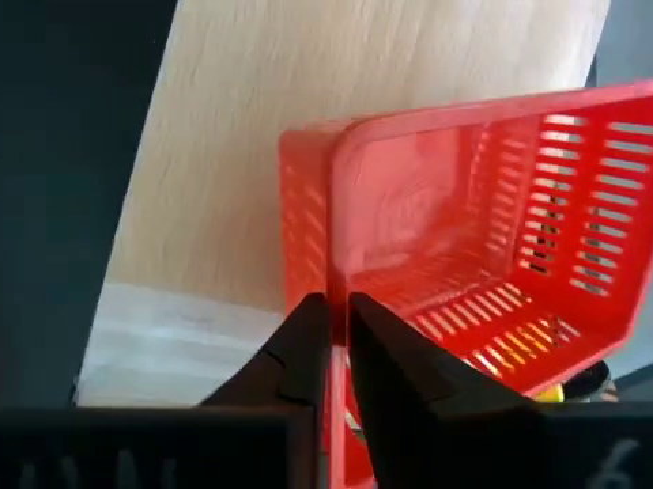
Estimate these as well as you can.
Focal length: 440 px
<question>Next, the distance between point (581, 160) and point (67, 59). (Unit: m)</question>
<answer>~0.301 m</answer>
<question>Range to point (650, 230) in m?</question>
<answer>~0.192 m</answer>
<question>Estimate how far from the lens point (581, 160) is. (Unit: m)</question>
<answer>~0.208 m</answer>
<question>Need depth of point (244, 41) from the camera. (Unit: m)</question>
<answer>~0.178 m</answer>
<question>Identify the one closer to the camera: point (23, 139) or point (274, 298).</question>
<answer>point (274, 298)</answer>
<question>Tell me the distance between the camera and point (67, 59). (Unit: m)</question>
<answer>~0.273 m</answer>
